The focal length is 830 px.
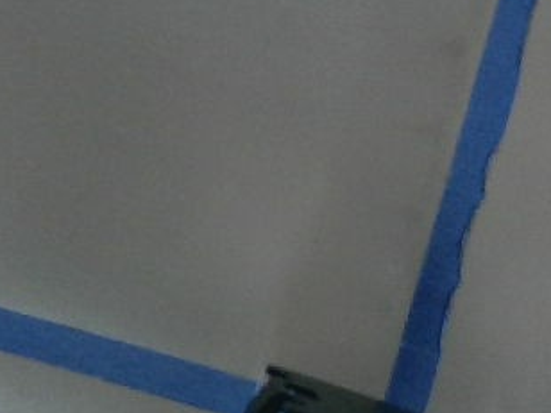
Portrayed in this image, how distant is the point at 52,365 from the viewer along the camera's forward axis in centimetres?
19.3

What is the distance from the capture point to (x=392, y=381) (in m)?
0.193

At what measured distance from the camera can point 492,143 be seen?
7.71 inches

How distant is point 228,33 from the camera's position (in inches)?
7.76

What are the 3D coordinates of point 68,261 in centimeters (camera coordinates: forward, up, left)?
(19.4, -1.3, 4.9)

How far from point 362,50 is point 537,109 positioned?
0.043m

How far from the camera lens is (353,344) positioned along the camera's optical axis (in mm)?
193

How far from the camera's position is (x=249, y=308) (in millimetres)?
194

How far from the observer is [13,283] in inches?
7.64

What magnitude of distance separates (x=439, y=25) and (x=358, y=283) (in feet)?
0.207

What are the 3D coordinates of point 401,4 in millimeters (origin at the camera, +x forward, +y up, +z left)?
(197, 47, -29)

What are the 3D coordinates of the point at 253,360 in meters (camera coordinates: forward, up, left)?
(0.193, -0.036, 0.005)

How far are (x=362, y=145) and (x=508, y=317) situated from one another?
0.172 feet

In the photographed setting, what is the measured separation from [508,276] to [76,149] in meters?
0.106

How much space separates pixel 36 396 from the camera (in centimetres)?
19.3

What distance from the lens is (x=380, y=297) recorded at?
0.194m

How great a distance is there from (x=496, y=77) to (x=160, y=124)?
79 millimetres

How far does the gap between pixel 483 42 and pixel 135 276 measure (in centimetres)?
9.8
